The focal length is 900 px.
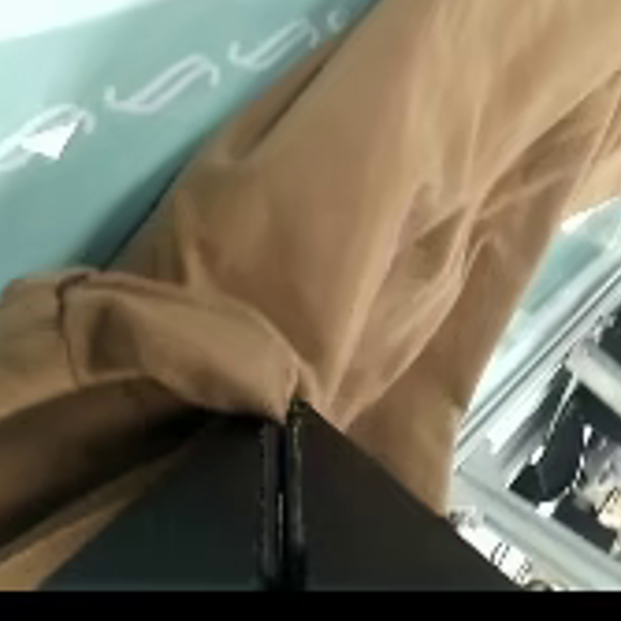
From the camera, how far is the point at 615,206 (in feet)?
1.849

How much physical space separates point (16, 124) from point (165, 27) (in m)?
0.039

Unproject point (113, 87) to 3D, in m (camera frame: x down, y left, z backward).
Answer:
(-0.046, 0.040, -0.181)

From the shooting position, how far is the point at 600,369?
2.181 ft

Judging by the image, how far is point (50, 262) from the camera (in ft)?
0.625

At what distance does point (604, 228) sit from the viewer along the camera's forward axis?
571 mm

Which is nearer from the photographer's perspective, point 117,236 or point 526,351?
point 117,236

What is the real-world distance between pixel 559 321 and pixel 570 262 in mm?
66

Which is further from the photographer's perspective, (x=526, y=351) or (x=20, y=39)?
(x=526, y=351)

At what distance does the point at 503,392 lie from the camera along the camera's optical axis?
0.567 meters

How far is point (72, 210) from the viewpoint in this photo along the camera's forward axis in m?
0.188

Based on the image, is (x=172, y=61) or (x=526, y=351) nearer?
(x=172, y=61)

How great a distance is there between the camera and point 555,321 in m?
0.586

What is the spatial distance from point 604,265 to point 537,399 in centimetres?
10.5

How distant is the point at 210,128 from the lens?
0.694 feet

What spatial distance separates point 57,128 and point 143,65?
0.024 metres

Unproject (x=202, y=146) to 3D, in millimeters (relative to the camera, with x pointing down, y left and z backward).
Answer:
(-38, 25, -209)

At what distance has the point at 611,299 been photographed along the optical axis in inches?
26.71

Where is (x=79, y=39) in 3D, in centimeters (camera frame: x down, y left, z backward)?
(-5.2, 4.4, -16.8)
